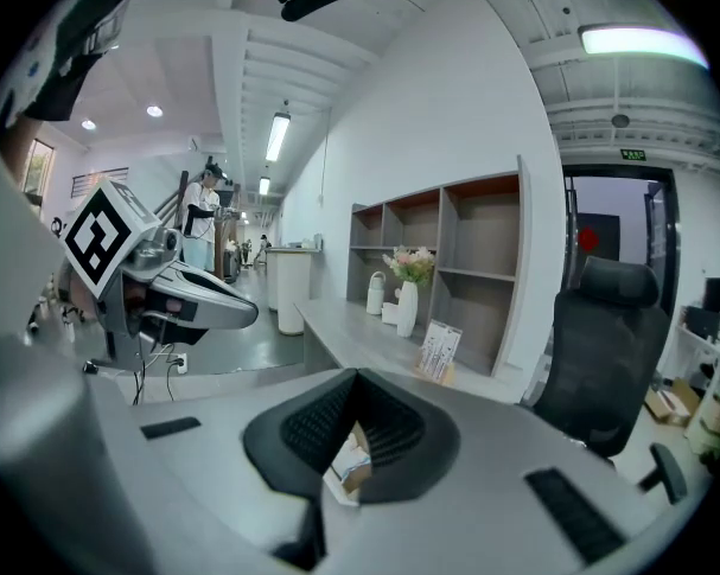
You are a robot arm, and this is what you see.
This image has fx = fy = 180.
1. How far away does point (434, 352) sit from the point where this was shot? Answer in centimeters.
42.5 cm
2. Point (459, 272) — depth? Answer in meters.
0.494 m
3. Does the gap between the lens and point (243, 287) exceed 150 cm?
yep
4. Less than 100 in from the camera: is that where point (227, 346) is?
yep
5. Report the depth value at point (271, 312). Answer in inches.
78.2 in
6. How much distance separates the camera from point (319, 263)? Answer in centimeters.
188.2 cm
